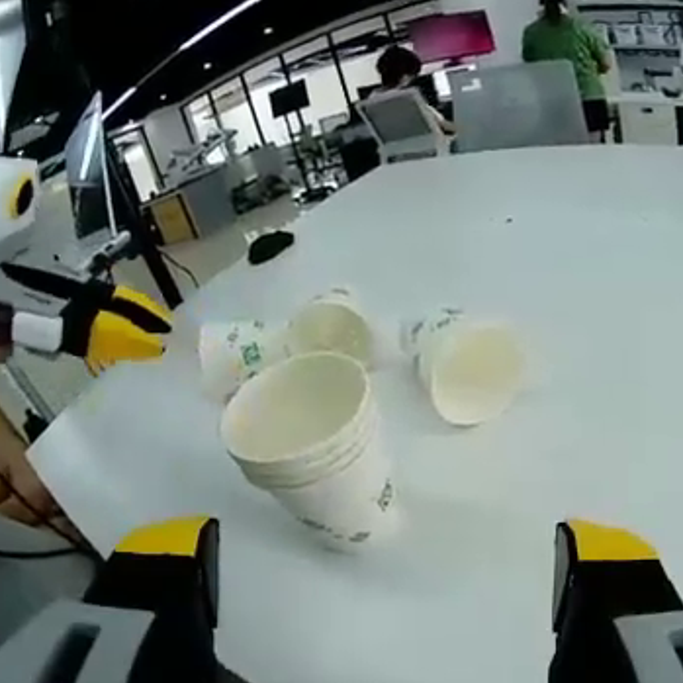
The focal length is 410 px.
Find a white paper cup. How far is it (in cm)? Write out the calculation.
Location: (331, 323)
Endpoints: (294, 316), (371, 330)
Span in pixels = √((371 − 294)² + (330 − 316)²) = 78 px
Physical span ≈ 6.6 cm
Distance = focal length × physical span / span in pixels = 410 × 6.6 / 78 = 34.7 cm
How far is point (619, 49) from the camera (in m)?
3.15
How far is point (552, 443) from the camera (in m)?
0.24
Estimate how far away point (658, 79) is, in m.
3.11
